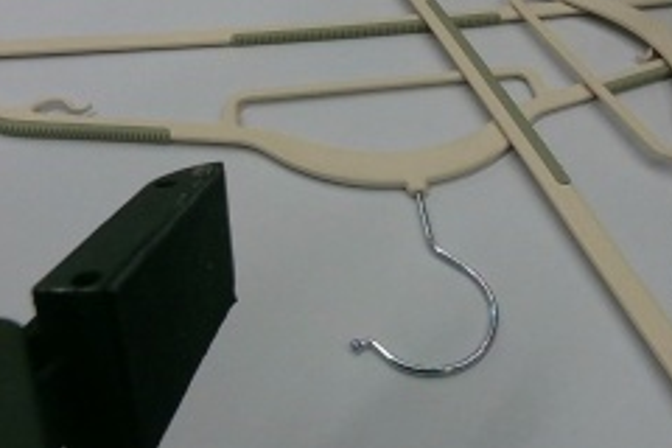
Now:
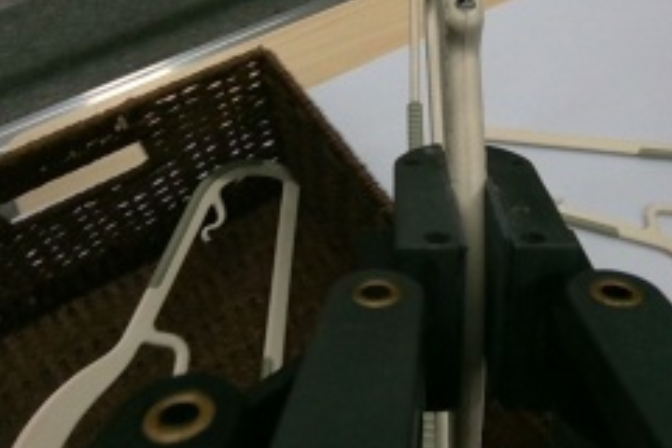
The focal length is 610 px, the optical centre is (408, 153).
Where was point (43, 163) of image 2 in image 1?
out of view
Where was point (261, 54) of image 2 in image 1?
out of view
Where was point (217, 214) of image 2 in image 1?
out of view
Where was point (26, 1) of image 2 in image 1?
out of view
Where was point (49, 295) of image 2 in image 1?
out of view
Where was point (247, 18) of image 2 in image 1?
out of view
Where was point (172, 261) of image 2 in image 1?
out of view
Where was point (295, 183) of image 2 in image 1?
out of view
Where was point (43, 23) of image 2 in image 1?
out of view
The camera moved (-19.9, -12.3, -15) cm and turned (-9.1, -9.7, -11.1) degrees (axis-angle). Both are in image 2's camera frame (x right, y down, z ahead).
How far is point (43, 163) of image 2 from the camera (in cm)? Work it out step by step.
In image 1: out of view, so can't triangulate
Depth ~ 31.5 cm
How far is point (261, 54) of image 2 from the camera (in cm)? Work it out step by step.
In image 1: out of view, so can't triangulate
Depth ~ 35.6 cm
